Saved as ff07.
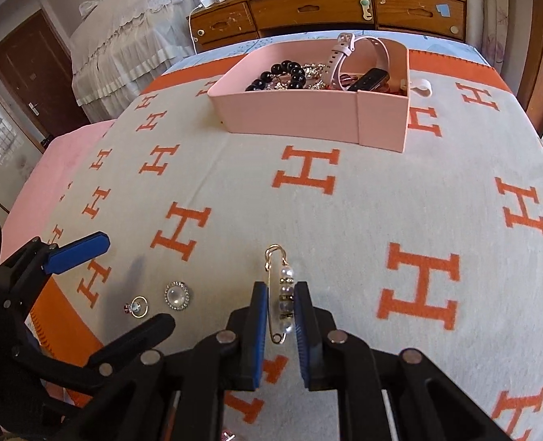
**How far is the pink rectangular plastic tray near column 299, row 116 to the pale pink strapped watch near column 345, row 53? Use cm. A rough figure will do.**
About 7cm.

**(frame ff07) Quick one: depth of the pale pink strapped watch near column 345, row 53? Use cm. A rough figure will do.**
Around 16cm.

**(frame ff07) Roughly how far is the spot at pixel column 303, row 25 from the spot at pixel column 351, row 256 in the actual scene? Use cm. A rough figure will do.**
roughly 101cm

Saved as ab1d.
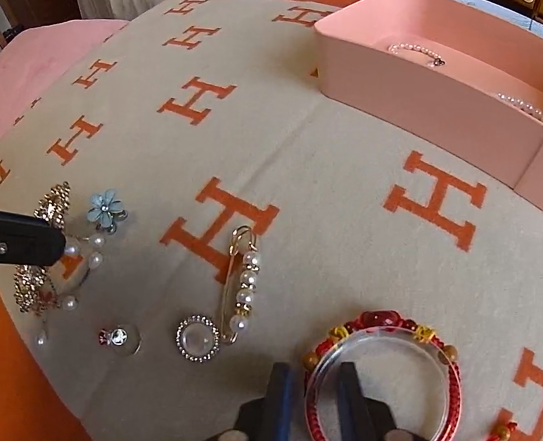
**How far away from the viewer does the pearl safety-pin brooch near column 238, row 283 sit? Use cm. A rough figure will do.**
Roughly 14cm from the viewpoint.

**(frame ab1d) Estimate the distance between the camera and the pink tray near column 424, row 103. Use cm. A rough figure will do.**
Close to 16cm.

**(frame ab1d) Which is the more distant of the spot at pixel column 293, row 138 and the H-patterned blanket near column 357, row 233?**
Looks like the spot at pixel column 293, row 138.

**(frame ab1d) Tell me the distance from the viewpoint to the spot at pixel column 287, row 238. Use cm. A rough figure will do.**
That's 16cm.

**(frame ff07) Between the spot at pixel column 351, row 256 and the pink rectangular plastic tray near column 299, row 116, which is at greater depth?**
The pink rectangular plastic tray near column 299, row 116.

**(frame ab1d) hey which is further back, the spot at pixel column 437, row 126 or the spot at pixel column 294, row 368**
Farther: the spot at pixel column 437, row 126

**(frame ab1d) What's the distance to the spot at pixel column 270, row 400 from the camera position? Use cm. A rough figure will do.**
It's roughly 9cm from the lens.

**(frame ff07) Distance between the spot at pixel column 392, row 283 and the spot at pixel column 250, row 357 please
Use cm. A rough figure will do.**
Just about 9cm.

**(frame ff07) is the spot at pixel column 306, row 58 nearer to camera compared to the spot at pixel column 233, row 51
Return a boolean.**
True

